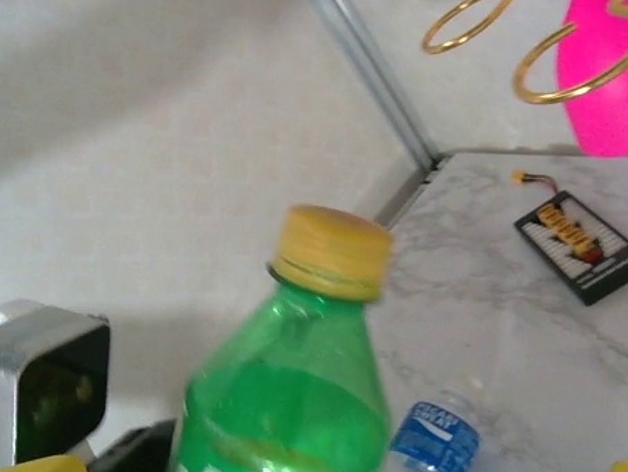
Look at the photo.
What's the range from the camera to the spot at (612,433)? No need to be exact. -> 39cm
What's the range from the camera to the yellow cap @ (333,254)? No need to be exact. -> 14cm
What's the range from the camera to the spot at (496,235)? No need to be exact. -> 62cm
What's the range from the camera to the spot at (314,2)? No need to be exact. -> 74cm
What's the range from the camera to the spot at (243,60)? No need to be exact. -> 71cm
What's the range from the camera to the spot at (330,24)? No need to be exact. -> 75cm
